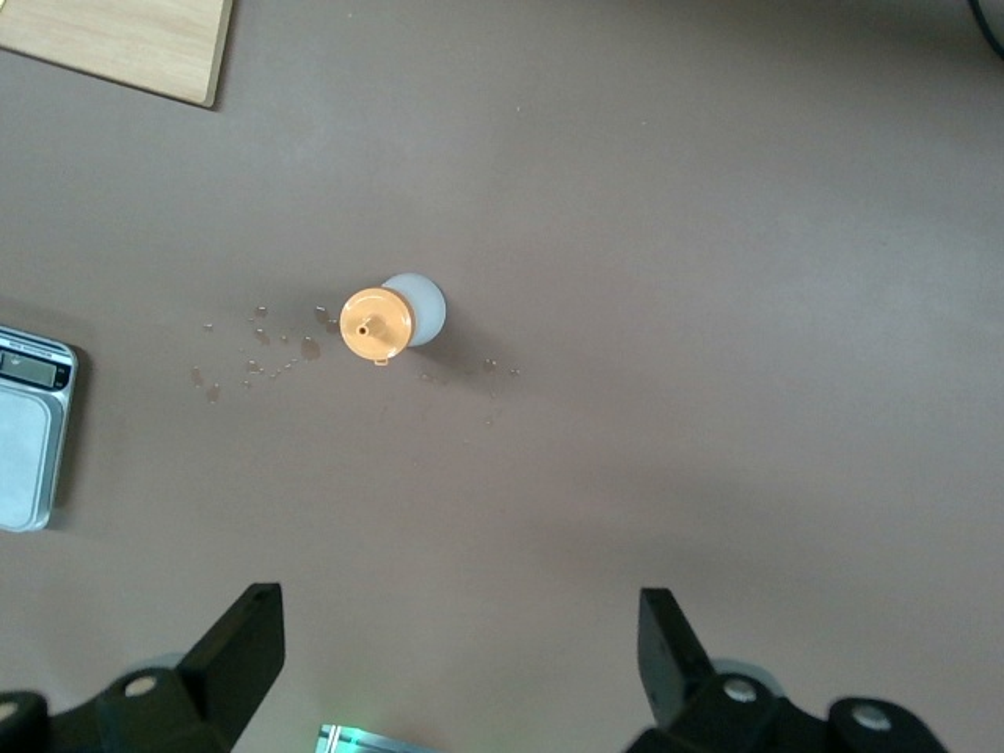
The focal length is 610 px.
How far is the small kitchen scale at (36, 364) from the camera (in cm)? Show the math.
Actual size ~ 19.6 cm
Edge pixels: (38, 336), (38, 527)
Size in the image = 527 - 336 = 191 px
Distance from the camera = focal length * actual size / size in the image = 610 * 19.6 / 191 = 62.6 cm
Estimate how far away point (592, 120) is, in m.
0.57
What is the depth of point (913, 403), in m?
0.62
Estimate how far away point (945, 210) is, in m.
0.58
